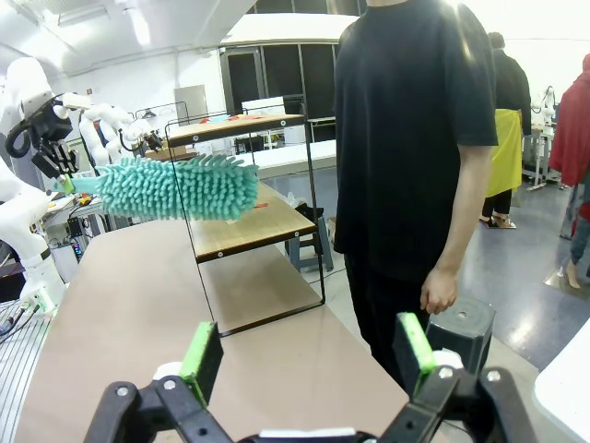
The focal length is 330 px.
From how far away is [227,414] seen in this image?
0.394 metres

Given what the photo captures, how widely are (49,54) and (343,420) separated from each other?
549.0 cm

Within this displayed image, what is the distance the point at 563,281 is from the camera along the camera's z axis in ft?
5.351

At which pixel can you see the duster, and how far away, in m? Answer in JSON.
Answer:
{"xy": [175, 186], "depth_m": 0.507}

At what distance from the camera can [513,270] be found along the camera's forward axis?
1875mm

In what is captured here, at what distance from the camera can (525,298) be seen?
1599 millimetres

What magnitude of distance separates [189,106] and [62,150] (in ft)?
19.584

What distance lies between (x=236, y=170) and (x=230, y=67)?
658.4 cm

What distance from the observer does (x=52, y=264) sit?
2.976 ft

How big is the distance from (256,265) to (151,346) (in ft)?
1.069

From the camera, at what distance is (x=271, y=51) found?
20.915 feet

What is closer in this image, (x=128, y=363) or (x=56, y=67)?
(x=128, y=363)

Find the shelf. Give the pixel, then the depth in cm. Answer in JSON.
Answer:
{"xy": [247, 232], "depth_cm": 55.6}

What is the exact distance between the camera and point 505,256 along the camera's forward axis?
2062mm

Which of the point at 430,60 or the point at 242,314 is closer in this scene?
the point at 430,60

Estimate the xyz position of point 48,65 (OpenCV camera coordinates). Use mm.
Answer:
(-4002, -2688, 3820)

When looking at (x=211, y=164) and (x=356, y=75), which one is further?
(x=356, y=75)

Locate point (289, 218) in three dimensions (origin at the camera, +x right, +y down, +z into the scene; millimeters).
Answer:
(-8, -24, 592)

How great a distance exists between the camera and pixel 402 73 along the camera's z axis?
1.706ft
